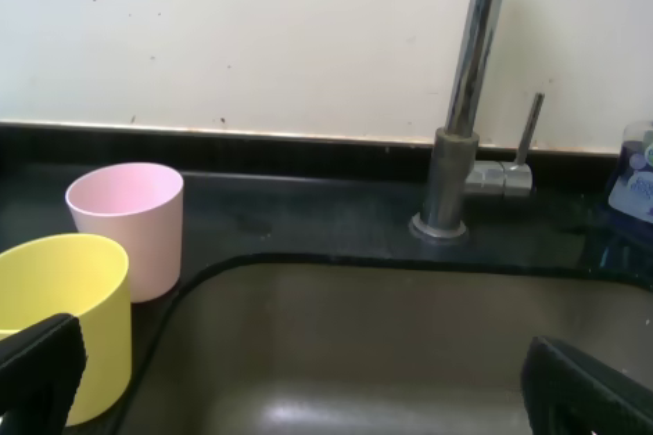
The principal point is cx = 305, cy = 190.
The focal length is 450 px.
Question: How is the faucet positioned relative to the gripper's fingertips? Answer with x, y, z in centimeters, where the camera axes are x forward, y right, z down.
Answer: (27.7, 12.8, -4.0)

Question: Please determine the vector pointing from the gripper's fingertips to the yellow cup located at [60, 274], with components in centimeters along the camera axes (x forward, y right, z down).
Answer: (15.8, -13.9, 1.8)

